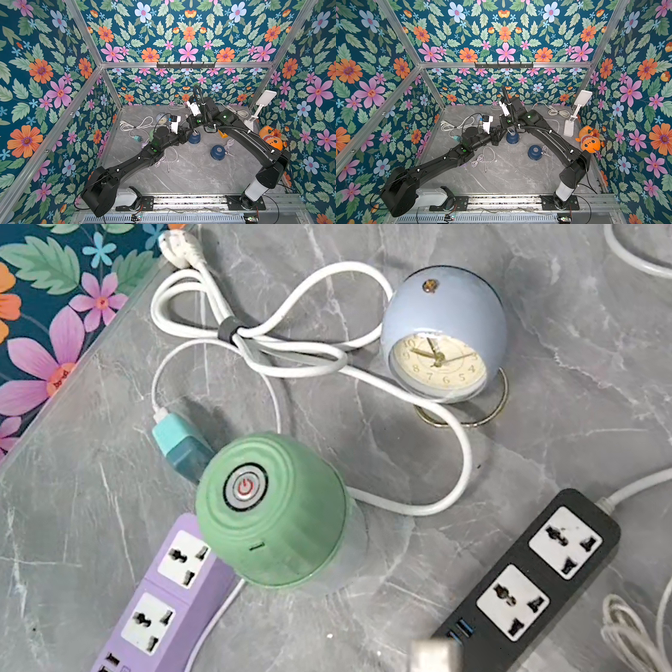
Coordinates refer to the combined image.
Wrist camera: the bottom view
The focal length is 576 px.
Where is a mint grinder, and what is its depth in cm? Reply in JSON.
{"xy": [272, 506], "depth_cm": 33.5}
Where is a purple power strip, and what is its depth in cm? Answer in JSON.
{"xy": [146, 623], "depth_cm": 42.3}
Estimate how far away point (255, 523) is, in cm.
33.3
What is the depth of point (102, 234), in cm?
60.5
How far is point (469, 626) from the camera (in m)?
0.369
